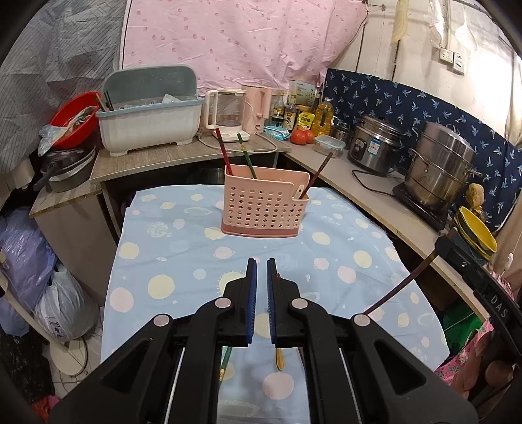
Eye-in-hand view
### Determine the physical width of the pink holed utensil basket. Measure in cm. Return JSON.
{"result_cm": 18.0}

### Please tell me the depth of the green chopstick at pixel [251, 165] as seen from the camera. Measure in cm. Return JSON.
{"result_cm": 42.8}

